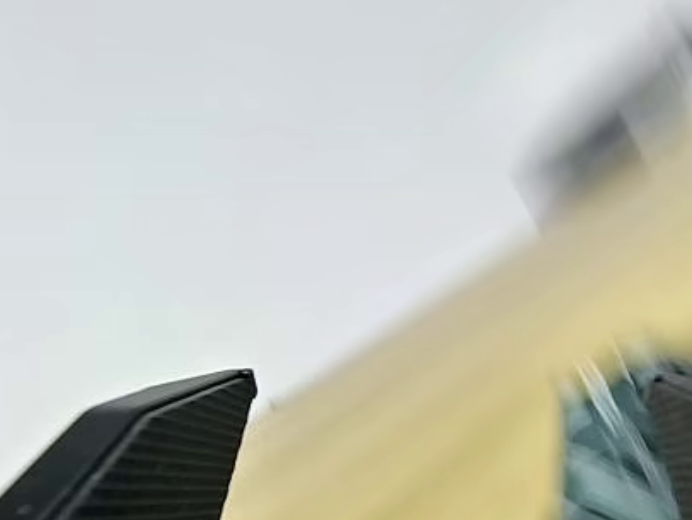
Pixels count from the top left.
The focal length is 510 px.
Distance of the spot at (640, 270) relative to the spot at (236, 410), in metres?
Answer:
Roughly 0.498 metres.
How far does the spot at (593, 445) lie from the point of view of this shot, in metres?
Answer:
Roughly 0.278 metres.
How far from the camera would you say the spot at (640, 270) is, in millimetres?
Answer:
Roughly 482 millimetres.
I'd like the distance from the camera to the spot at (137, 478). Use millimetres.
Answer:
Roughly 68 millimetres.
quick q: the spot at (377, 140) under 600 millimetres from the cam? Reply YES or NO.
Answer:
NO.
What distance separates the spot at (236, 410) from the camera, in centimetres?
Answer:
Roughly 9.5 centimetres.
